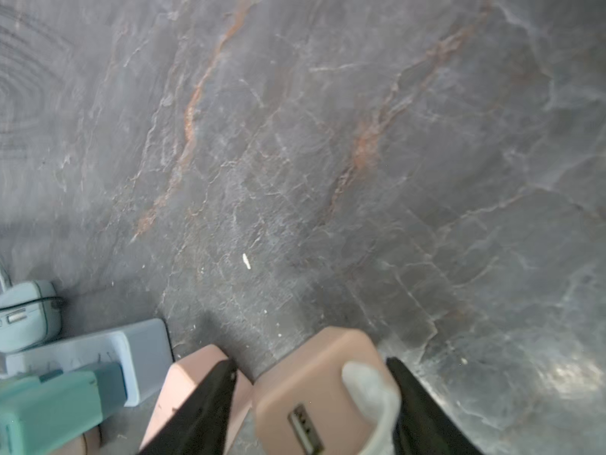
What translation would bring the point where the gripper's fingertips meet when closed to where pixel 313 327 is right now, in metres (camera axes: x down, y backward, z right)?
(-0.004, -0.032, 0.002)

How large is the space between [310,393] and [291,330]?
0.185 ft

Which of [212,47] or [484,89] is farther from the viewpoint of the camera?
[212,47]

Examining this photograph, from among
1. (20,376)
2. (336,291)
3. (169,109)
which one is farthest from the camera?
(20,376)

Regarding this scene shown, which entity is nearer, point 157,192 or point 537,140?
point 537,140

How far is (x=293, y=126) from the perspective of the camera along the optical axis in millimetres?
126

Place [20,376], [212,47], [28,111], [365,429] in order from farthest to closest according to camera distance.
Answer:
1. [28,111]
2. [20,376]
3. [212,47]
4. [365,429]

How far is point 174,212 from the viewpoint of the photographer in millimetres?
172

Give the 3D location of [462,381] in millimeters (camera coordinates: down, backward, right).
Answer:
(56, -98, 62)

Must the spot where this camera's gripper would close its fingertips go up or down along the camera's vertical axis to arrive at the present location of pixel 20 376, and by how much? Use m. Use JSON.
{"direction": "down", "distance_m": 0.069}

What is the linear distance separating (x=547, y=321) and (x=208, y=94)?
18.6 cm

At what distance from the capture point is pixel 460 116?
9.3cm

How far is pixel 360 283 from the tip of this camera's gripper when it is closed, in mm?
40

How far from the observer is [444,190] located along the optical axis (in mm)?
97

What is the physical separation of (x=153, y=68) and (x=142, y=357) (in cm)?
17.7

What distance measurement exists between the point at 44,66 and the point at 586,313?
0.415 meters

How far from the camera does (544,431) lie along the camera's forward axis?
0.087 m

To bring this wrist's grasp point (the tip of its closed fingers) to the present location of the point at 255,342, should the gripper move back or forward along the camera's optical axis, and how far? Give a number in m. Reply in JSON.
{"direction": "forward", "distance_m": 0.051}

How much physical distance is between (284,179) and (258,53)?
2.49 inches

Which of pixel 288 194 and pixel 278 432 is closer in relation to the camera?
pixel 278 432

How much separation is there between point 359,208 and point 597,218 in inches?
3.00

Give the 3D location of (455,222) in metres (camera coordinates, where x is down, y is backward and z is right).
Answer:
(-0.002, -0.096, 0.058)

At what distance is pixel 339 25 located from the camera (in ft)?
0.369

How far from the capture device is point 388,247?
0.353ft

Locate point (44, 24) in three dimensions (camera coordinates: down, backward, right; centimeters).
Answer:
(-17.9, -24.5, -24.4)

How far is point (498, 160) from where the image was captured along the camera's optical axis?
8.8 cm

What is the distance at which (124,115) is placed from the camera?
193mm
